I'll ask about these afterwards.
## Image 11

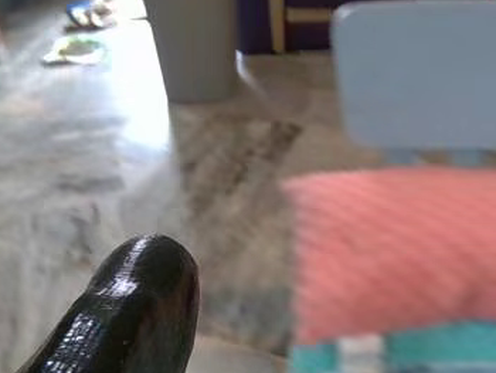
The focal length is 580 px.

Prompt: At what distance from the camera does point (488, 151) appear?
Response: Approx. 76.4 cm.

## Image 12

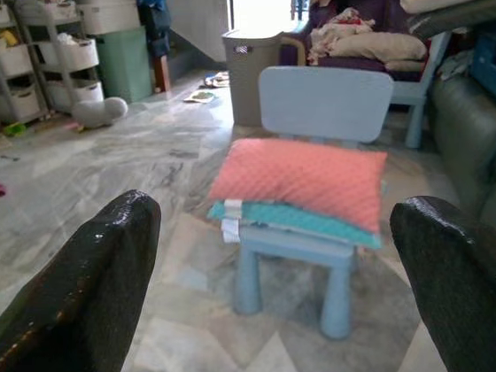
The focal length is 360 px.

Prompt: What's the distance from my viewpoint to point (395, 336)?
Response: Approx. 98.3 cm.

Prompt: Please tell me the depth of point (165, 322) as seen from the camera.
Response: Approx. 105.1 cm.

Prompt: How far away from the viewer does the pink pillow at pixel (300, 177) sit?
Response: Approx. 84.6 cm.

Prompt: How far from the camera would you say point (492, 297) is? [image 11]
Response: Approx. 57.2 cm.

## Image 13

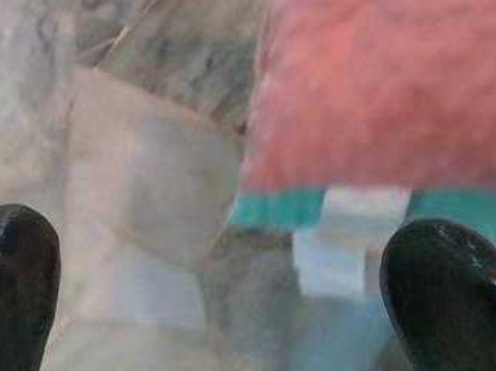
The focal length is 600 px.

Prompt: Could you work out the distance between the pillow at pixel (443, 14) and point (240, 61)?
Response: Approx. 58.7 cm.

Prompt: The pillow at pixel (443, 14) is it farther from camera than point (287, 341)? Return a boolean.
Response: False

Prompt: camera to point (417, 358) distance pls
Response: Approx. 9.5 cm.

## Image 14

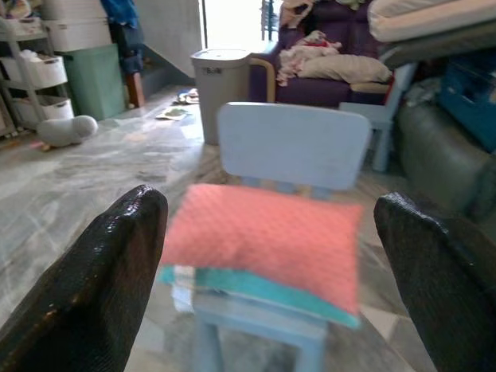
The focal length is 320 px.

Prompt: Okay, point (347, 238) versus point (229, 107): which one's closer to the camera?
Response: Point (347, 238).

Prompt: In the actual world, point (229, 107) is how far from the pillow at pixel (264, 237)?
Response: Approx. 34.2 cm.

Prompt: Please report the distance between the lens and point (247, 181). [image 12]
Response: Approx. 88.3 cm.

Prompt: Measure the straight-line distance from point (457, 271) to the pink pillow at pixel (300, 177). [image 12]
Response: Approx. 77.8 cm.

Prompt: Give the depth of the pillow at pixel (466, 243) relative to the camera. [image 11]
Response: Approx. 58.9 cm.

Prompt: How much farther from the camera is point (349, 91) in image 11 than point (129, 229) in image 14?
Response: 66.9 cm.

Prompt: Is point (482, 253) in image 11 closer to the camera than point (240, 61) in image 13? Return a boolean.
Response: True

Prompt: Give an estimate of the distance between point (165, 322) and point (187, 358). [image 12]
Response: Approx. 13.7 cm.

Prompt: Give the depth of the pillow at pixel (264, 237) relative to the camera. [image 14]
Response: Approx. 64.3 cm.

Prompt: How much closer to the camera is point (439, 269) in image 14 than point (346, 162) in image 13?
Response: 25.2 cm.

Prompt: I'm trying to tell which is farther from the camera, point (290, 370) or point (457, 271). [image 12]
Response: Point (290, 370).

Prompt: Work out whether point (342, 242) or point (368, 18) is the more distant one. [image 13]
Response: Point (342, 242).

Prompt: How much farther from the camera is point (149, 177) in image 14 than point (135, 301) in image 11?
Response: 165.6 cm.

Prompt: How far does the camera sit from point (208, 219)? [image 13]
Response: Approx. 75.0 cm.

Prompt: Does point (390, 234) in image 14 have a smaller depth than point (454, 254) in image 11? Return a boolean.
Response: True

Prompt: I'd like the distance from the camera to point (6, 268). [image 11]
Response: Approx. 133.1 cm.

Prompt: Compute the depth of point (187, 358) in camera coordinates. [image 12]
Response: Approx. 95.3 cm.

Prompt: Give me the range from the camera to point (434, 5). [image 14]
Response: Approx. 97.7 cm.

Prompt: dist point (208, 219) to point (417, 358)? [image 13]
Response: Approx. 66.0 cm.

